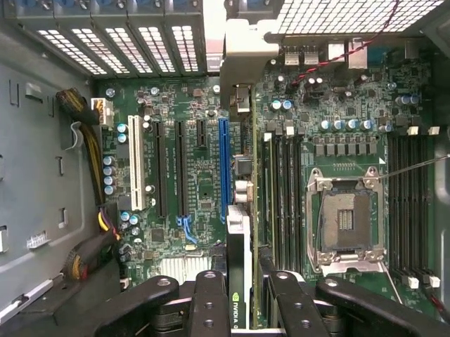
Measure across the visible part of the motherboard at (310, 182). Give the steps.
Actual size ≈ 31.7 cm
Edges: (105, 176), (431, 187)
Size in pixels = sqrt((431 - 105)^2 + (187 - 176)^2) = 326 px
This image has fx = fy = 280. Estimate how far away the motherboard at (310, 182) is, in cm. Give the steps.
Depth = focal length * actual size / size in pixels = 280 * 31.7 / 326 = 27.2 cm
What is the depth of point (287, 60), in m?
0.249
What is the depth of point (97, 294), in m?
0.200
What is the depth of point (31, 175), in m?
0.171
